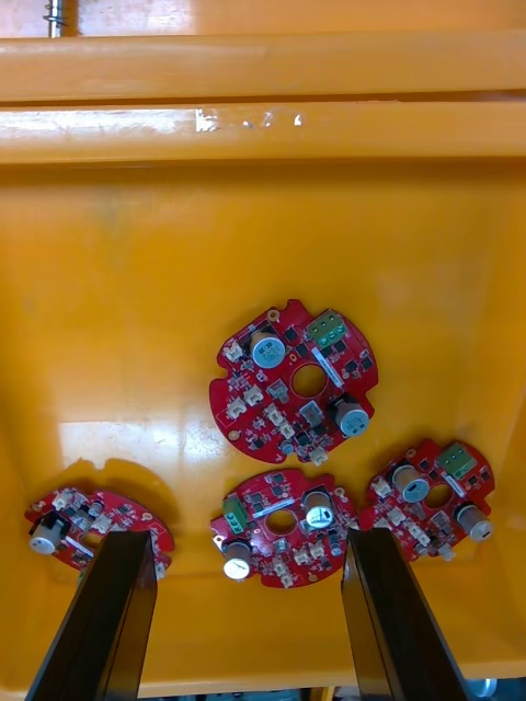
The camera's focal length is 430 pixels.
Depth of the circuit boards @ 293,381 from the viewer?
From the lens, the circuit boards @ 293,381 is about 23.0 cm away.
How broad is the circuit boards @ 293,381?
For the circuit boards @ 293,381, the width is 9.0 cm.
